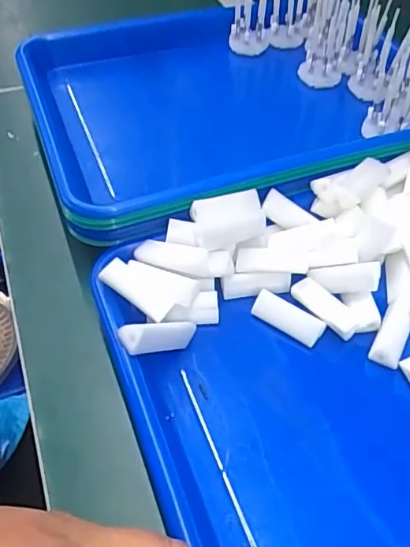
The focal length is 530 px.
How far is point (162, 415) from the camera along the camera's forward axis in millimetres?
300

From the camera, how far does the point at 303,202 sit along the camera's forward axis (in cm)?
37.3

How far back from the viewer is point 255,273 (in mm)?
344

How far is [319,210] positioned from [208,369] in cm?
13.7

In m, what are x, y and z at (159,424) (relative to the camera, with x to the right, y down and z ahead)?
(-0.025, 0.084, 0.297)

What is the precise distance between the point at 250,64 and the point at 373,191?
23.5cm

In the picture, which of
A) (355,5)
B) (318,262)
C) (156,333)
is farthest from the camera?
(355,5)

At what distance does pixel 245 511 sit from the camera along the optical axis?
273 mm

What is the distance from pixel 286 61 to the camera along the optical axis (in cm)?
50.4

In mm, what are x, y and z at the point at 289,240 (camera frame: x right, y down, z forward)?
(57, -22, 352)

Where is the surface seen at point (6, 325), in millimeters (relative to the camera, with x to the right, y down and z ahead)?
(-230, 60, 629)

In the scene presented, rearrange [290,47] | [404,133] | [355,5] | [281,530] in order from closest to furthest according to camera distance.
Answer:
[281,530] < [404,133] < [355,5] < [290,47]

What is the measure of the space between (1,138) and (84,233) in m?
0.18

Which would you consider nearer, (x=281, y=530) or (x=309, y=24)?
(x=281, y=530)

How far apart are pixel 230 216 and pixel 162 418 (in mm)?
130

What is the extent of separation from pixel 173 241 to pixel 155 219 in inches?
0.96

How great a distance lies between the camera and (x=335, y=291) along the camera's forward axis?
0.34 meters

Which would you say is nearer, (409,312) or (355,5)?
(409,312)

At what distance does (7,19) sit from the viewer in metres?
0.65

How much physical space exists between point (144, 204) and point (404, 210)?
0.578 feet

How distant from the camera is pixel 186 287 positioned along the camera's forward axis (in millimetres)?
324

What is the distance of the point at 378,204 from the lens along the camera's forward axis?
350 millimetres

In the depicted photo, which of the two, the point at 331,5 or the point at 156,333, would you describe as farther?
the point at 331,5
